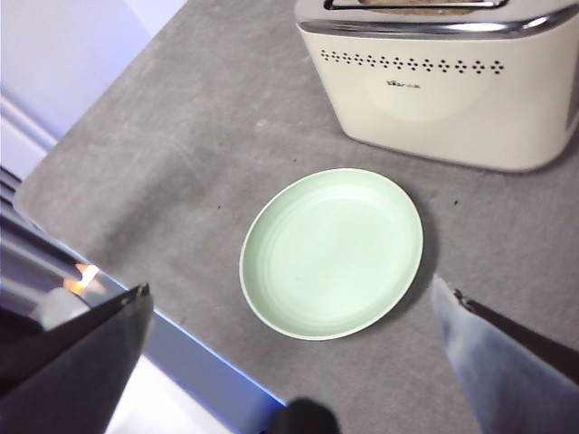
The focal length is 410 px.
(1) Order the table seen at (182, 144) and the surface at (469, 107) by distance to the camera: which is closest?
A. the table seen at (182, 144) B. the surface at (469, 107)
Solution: B.
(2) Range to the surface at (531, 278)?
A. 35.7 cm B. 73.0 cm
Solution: A.
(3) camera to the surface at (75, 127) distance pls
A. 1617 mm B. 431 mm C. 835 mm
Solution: C.
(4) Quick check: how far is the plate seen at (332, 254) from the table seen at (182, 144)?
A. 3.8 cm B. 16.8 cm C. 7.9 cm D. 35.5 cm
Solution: D.
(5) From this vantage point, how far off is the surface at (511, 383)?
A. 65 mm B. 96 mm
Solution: B.
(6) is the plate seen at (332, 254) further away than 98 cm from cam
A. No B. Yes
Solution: A.
